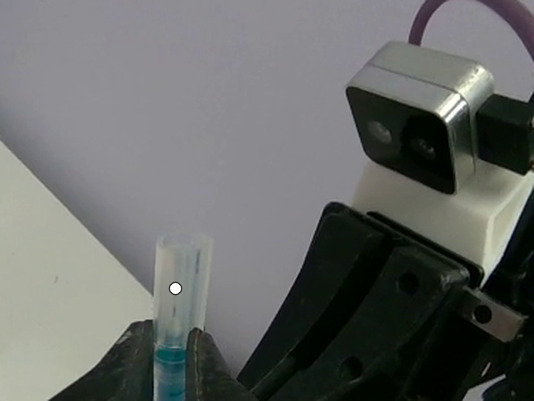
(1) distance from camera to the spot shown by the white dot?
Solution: 0.140 m.
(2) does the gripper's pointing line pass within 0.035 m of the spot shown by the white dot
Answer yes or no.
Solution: Yes.
